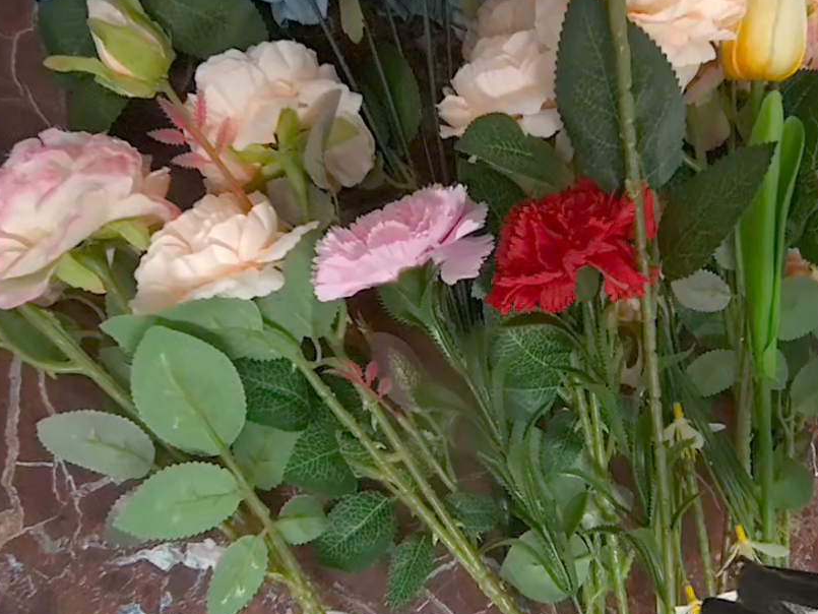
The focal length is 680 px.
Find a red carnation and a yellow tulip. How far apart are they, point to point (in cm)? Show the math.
Red carnation: at (569, 232), depth ≈ 24.0 cm
Yellow tulip: at (766, 50), depth ≈ 26.5 cm
Difference in the image plane ≈ 10.6 cm
Depth difference = 26.5 - 24.0 = 2.5 cm
Total distance = √(difference in the image plane² + depth difference²) = √(10.6² + 2.5²) = 10.9 cm
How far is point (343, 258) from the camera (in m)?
0.253
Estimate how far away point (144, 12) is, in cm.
26.9
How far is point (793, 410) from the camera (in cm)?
38.1
